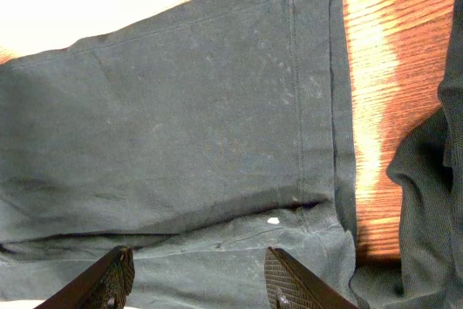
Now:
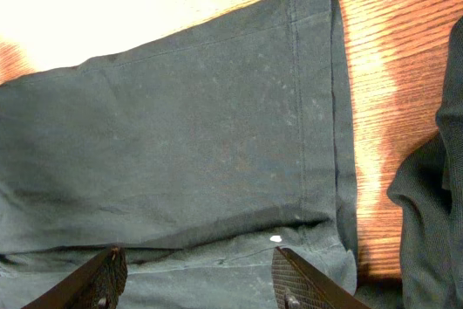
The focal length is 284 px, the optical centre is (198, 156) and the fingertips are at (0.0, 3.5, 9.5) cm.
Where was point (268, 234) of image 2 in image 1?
[266, 216]
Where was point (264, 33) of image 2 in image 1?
[260, 8]
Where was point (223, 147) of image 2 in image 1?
[219, 128]
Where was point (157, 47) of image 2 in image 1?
[149, 25]
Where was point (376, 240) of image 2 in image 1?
[375, 220]
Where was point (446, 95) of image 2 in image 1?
[449, 68]
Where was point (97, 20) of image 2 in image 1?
out of view
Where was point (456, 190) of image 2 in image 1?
[458, 166]
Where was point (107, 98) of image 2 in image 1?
[99, 80]
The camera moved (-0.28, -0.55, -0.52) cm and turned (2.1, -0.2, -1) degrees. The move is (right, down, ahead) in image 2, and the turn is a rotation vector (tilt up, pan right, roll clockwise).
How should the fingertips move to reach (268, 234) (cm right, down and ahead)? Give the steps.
Match in image 1: (266, 216)
Lens distortion: small
Without the rotation = (266, 216) rotated by (-2.1, 0.2, 1) degrees = (266, 228)
Shift in y = 228 - 234 = -6 px, too small to triangulate
Depth by eye ~ 22.6 cm
Right of the camera = (x - centre x) * depth / focal length = (268 - 198) * 22.6 / 284 = 5.6 cm
Down from the camera = (y - centre y) * depth / focal length = (234 - 156) * 22.6 / 284 = 6.2 cm
Offset = (right, down, depth) - fingertips = (5.6, 6.2, 22.6) - (0.0, 3.5, 9.5) = (5.6, 2.7, 13.1) cm
Is that point where the fingertips would close? no
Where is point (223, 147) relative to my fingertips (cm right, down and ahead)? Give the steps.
Match in image 1: (219, 128)
Lens distortion: small
Without the rotation = (219, 128) rotated by (-2.1, 0.2, 1) degrees = (220, 139)
Shift in y = 139 - 147 = -8 px, too small to triangulate
Depth by eye ~ 22.2 cm
Right of the camera = (x - centre x) * depth / focal length = (223 - 198) * 22.2 / 284 = 2.0 cm
Down from the camera = (y - centre y) * depth / focal length = (147 - 156) * 22.2 / 284 = -0.7 cm
Offset = (right, down, depth) - fingertips = (2.0, -0.7, 22.2) - (0.0, 3.5, 9.5) = (2.0, -4.2, 12.7) cm
Is that point where the fingertips would close? no
